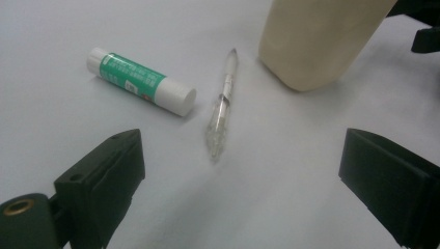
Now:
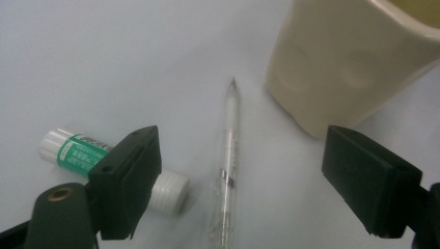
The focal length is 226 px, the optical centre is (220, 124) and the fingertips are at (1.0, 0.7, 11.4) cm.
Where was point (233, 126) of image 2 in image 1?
[231, 72]
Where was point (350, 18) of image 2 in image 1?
out of view
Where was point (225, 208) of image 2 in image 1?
[221, 115]
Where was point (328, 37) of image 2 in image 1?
out of view
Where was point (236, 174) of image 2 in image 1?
[231, 99]
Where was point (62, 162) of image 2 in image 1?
[104, 66]
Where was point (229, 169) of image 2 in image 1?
[226, 94]
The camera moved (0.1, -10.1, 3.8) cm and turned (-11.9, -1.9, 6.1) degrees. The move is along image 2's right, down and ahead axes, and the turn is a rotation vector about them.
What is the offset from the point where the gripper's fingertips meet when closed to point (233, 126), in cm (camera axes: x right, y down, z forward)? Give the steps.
In image 1: (231, 72)
Lens distortion: small
Without the rotation = (231, 72) rotated by (11.9, 1.9, -6.1) degrees = (231, 18)
Disparity in y = 18 - 126 = -108 px
Pixels from centre = 18 - 124 = -106 px
Depth = (focal length * move down - pixels from centre * move ahead) / disparity = (226 * (-10.1) - (-106) * 3.8) / (-108) = (-2282.6 - (-402.8)) / (-108) = -1879.8 / (-108) = 17.4 cm
Right of the camera = (x - centre x) * depth / focal length = (233 - 220) * 17.4 / 226 = 1.0 cm
Down from the camera = (y - centre y) * depth / focal length = (126 - 124) * 17.4 / 226 = 0.2 cm
From the fingertips = (right, down, depth) - fingertips = (1.0, 0.2, 17.4) - (1.0, 0.7, 11.4) = (0.0, -0.5, 6.0) cm
Between the fingers? no
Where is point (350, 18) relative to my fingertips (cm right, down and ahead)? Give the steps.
In image 1: out of view, so can't triangulate
Depth: about 10.3 cm
Right of the camera = (x - centre x) * depth / focal length = (350 - 220) * 10.3 / 226 = 5.9 cm
Down from the camera = (y - centre y) * depth / focal length = (18 - 124) * 10.3 / 226 = -4.8 cm
From the fingertips = (right, down, depth) - fingertips = (5.9, -4.8, 10.3) - (1.0, 0.7, 11.4) = (4.9, -5.5, -1.1) cm
Between the fingers? no
